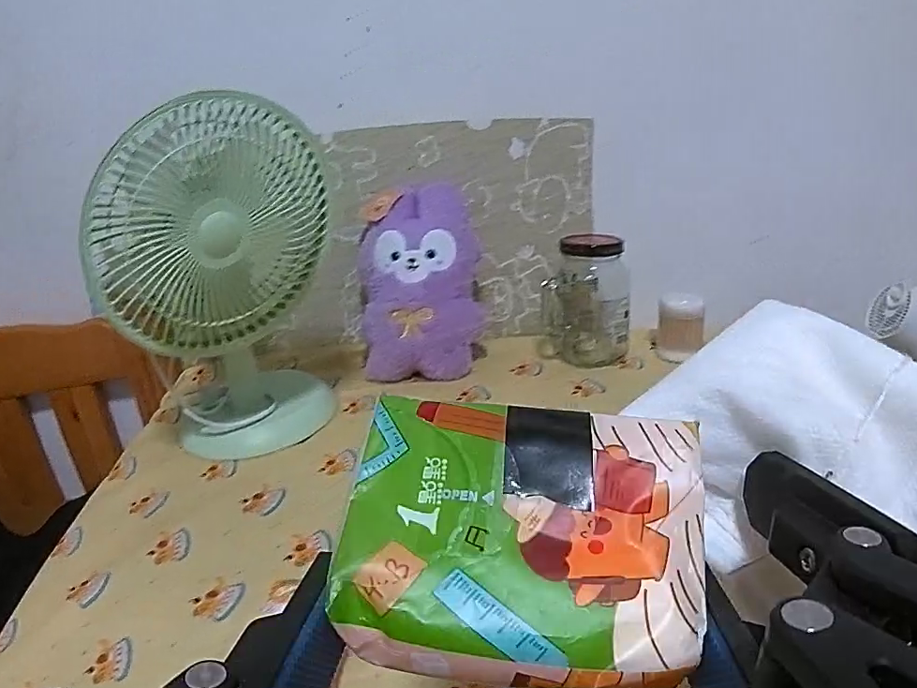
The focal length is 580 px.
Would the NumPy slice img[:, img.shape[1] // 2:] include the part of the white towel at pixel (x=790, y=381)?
Yes

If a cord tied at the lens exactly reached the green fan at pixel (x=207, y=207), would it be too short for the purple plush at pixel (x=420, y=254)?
Yes

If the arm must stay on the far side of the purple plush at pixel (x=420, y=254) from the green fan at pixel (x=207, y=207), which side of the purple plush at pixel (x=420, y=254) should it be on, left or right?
Right

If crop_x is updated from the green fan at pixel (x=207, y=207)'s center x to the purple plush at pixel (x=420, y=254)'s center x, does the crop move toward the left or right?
Right

